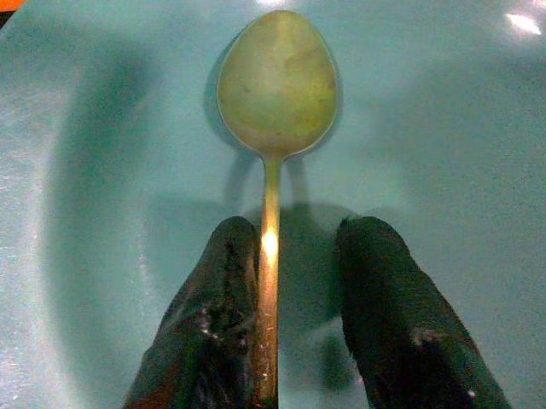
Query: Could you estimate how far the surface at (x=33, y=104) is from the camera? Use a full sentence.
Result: Seen from the camera, the surface at (x=33, y=104) lies at a depth of 3.7 in.
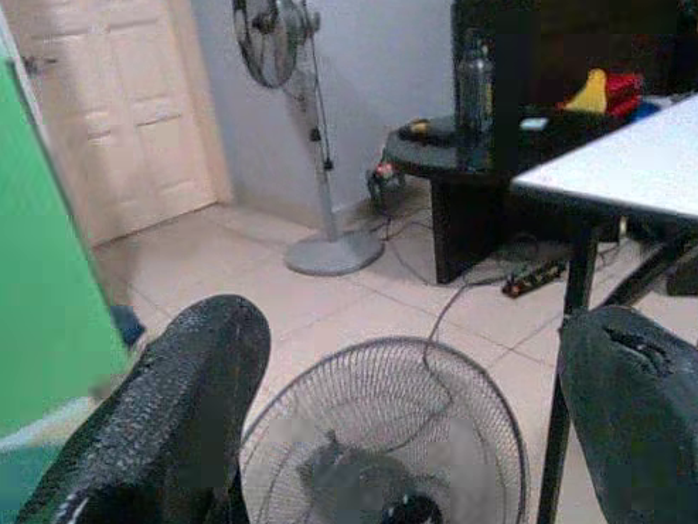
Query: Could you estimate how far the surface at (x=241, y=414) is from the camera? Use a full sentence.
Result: Seen from the camera, the surface at (x=241, y=414) lies at a depth of 3.4 in.
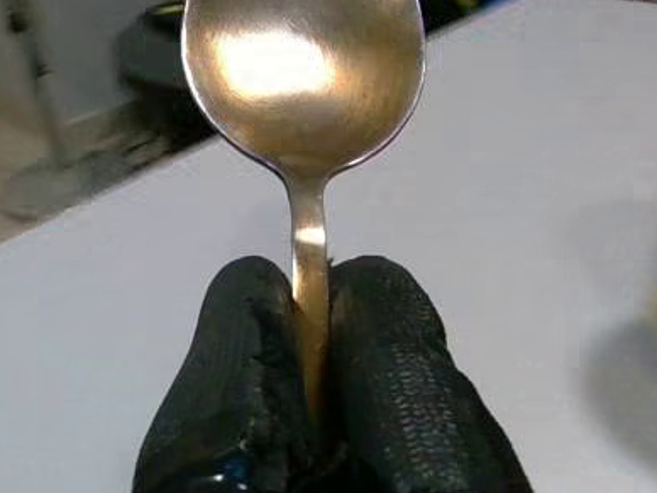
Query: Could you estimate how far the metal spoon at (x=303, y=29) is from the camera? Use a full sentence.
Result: Seen from the camera, the metal spoon at (x=303, y=29) lies at a depth of 4.7 in.
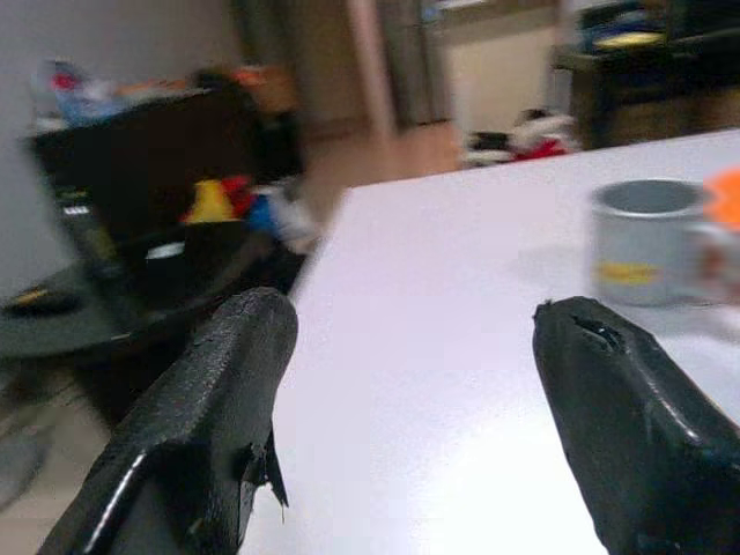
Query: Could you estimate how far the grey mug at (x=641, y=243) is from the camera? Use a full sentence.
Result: Seen from the camera, the grey mug at (x=641, y=243) lies at a depth of 13.4 in.
